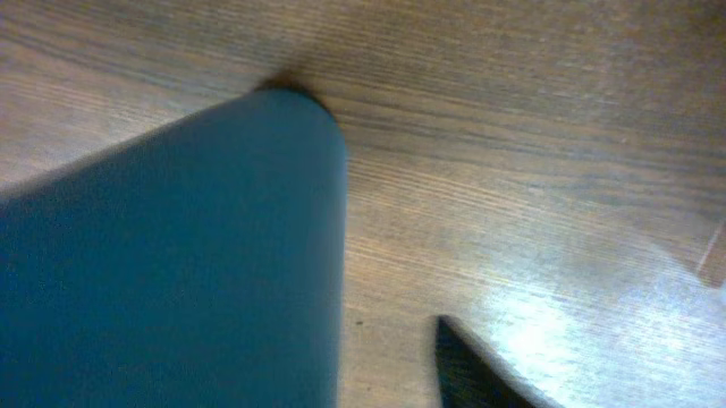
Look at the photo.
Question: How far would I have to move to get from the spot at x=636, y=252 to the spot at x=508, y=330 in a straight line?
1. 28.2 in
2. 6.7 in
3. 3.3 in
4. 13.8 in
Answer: 3

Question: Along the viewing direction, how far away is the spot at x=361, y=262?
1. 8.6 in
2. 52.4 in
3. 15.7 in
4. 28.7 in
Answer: 1

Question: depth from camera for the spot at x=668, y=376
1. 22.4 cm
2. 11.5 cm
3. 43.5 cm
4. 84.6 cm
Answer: 1

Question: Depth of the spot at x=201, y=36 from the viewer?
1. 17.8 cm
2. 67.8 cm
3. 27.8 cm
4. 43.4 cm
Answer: 1

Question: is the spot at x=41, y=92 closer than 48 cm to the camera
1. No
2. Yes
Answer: 2

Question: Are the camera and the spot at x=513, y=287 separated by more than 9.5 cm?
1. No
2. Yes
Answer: 2

